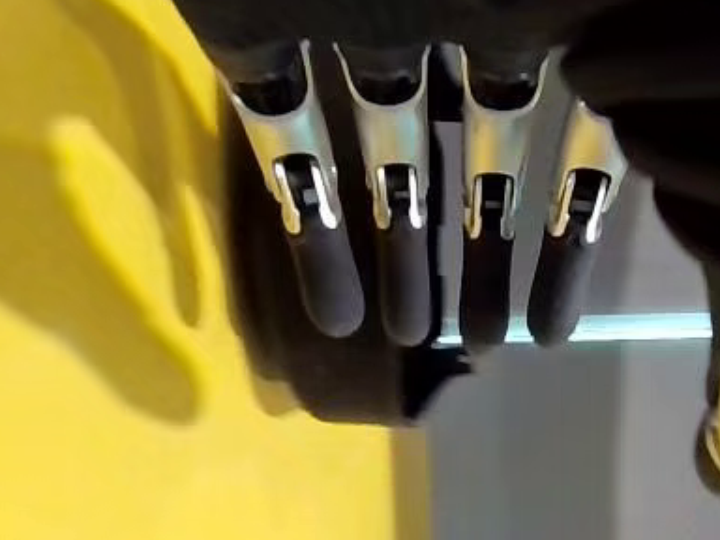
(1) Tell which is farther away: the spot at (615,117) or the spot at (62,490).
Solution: The spot at (62,490)
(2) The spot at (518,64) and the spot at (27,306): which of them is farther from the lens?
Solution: The spot at (27,306)
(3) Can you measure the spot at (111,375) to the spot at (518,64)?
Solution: About 111 mm
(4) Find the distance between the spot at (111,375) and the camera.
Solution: About 144 mm
